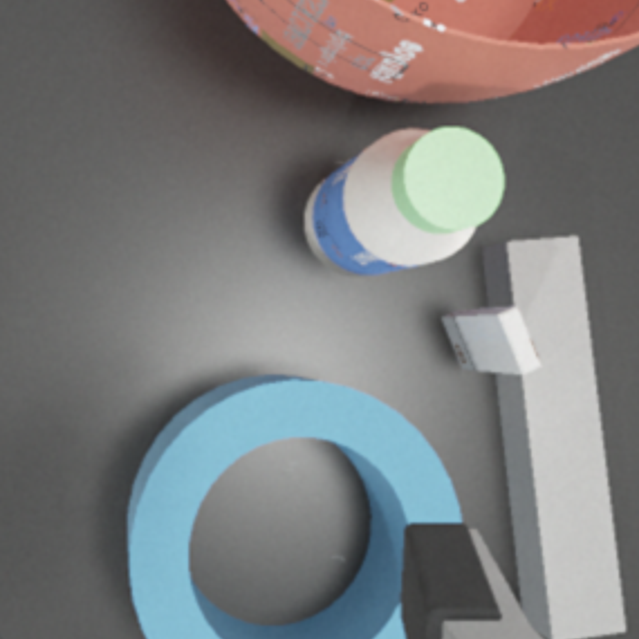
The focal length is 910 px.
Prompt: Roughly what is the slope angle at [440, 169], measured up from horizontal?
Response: 0°

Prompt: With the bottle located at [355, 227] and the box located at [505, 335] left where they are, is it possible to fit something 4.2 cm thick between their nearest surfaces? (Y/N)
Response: N

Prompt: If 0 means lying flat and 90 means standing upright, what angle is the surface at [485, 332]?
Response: 90°

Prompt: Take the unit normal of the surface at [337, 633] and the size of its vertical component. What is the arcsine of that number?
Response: 0°

